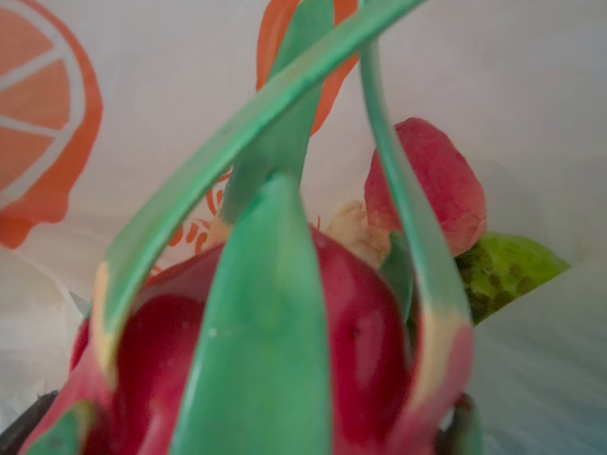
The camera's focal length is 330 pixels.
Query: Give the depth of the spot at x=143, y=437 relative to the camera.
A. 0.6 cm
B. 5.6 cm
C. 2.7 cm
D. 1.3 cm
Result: B
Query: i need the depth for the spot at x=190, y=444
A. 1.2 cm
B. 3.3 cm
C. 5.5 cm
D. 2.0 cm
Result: C
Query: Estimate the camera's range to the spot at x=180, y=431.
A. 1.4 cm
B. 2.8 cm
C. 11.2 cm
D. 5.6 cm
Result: D
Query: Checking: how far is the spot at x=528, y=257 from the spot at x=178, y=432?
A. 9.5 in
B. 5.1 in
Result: A
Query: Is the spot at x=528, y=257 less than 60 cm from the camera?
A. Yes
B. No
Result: A
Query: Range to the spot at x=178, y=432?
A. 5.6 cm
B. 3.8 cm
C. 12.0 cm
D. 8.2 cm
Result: A
